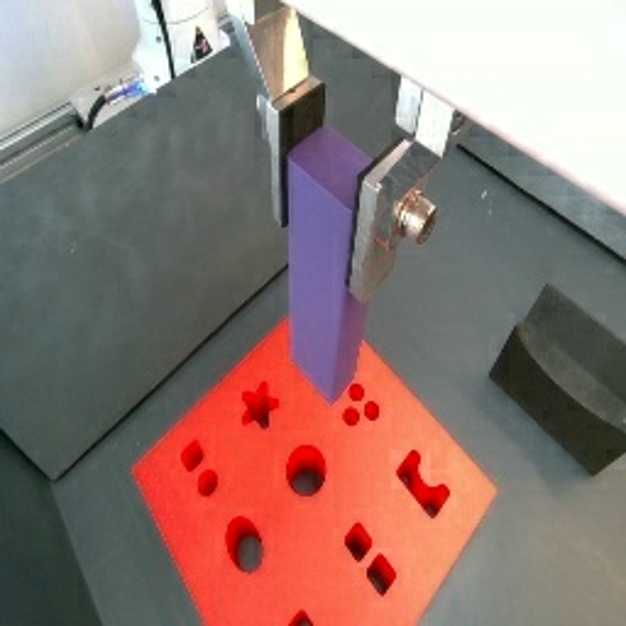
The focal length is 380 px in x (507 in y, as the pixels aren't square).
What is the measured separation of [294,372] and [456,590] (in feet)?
0.67

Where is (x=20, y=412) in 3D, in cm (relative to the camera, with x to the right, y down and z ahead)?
(-27.4, 7.0, 36.5)

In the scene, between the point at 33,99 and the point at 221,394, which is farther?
the point at 33,99

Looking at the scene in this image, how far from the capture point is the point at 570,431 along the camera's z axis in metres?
0.37

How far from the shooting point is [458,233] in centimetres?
52.2

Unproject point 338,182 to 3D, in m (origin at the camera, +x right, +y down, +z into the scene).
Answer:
(0.011, -0.034, 0.131)

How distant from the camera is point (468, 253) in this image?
50.6 cm

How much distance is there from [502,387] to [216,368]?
31.9 cm

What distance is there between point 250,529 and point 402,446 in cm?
14.5

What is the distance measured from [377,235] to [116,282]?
0.36 meters

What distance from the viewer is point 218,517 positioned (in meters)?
0.32

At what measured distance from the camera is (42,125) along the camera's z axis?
2.182ft

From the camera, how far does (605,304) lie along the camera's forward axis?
0.46 metres

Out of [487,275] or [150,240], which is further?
[487,275]

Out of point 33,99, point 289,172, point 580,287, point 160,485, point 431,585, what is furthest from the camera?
point 33,99

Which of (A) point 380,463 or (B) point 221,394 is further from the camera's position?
(B) point 221,394

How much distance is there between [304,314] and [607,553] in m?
0.36

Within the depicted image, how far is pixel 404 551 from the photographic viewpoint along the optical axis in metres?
0.30

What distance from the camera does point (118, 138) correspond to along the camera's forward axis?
389mm

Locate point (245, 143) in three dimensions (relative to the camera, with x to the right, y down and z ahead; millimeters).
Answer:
(-72, -156, 459)

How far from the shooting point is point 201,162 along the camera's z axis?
0.43m

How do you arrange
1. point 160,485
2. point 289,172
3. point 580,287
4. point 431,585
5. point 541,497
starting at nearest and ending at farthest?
1. point 289,172
2. point 431,585
3. point 160,485
4. point 541,497
5. point 580,287

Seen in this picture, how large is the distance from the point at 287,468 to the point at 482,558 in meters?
0.19
